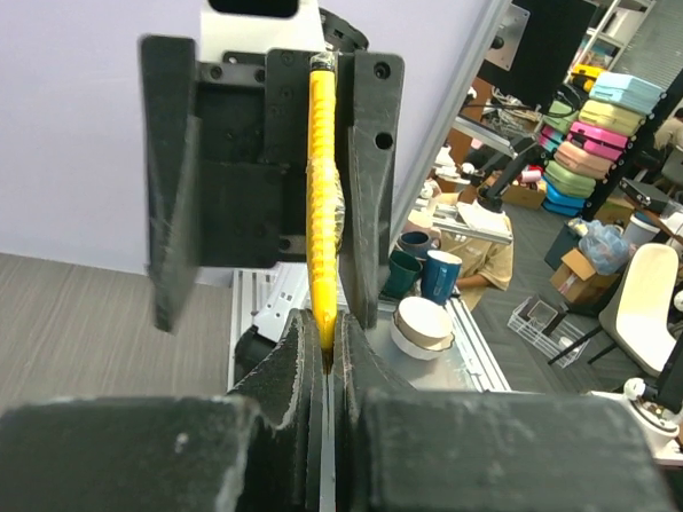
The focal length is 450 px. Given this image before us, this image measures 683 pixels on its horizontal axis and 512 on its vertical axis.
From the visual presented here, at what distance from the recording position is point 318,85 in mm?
169

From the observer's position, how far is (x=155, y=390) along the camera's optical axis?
0.682m

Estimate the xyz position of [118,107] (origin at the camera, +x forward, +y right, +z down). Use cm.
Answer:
(72.2, -36.2, -24.2)

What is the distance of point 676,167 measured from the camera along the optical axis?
523.5 centimetres

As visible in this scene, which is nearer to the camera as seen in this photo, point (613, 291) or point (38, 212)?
point (38, 212)

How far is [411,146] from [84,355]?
658 millimetres

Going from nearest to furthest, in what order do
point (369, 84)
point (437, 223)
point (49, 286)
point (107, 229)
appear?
point (369, 84)
point (49, 286)
point (107, 229)
point (437, 223)

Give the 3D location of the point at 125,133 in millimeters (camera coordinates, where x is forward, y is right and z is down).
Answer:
(748, -363, -206)

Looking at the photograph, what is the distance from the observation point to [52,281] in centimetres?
78.4

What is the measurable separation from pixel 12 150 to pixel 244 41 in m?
0.731

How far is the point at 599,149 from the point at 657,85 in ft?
2.754

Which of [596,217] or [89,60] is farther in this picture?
[596,217]

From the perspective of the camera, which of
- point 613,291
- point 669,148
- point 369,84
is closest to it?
point 369,84

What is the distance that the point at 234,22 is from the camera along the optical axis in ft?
0.681

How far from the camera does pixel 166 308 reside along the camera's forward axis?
140mm

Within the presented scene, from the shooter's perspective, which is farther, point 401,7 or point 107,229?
point 107,229

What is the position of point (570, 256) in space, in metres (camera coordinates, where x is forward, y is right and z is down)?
(3.279, 1.663, 0.001)

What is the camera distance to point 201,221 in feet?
0.671

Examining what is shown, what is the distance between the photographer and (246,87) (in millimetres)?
204

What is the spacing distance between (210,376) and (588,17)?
869 millimetres

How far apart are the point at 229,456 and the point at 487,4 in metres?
0.827

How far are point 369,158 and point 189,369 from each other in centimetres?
65.3

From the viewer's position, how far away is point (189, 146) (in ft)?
0.564
